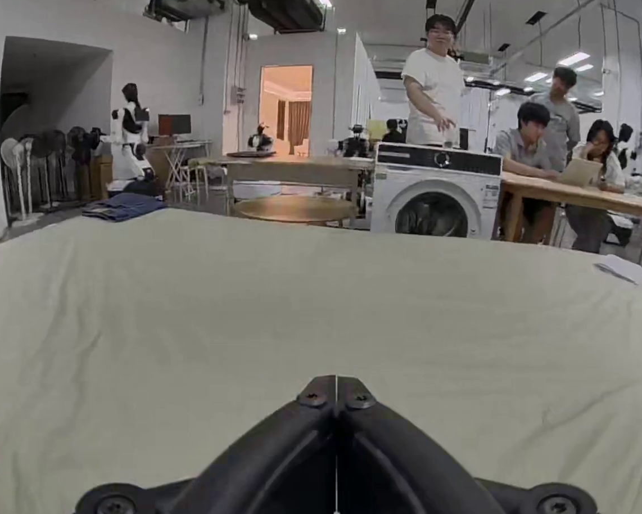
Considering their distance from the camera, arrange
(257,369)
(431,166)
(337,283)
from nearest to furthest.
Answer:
(257,369) < (337,283) < (431,166)

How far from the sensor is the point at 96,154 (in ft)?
12.782

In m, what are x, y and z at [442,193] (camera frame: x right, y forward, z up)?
(0.539, 1.336, 0.282)

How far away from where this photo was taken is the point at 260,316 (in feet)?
1.586

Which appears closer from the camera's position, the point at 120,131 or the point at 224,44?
the point at 120,131

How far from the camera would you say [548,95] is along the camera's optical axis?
6.158ft

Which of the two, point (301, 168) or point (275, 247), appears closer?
point (275, 247)

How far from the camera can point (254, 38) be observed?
5544mm

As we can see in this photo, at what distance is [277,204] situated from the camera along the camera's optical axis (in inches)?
76.97

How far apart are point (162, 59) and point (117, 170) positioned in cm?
222.0

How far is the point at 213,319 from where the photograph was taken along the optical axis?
0.469 m

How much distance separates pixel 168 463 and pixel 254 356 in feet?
0.591

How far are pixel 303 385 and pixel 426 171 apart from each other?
1.194 metres

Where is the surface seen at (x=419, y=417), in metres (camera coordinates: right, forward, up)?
(0.103, 0.303, -0.172)

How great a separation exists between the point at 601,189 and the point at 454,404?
210.0 cm

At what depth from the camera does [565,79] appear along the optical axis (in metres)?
1.680

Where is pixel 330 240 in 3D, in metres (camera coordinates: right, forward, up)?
(0.026, 0.888, 0.046)

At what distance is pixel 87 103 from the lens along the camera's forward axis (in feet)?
12.798

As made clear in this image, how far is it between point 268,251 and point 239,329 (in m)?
0.339

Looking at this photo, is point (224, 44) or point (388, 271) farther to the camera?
point (224, 44)

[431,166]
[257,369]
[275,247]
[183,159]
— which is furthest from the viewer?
[183,159]

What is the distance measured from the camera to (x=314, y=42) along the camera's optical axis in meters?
5.379

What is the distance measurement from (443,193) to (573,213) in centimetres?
150.0
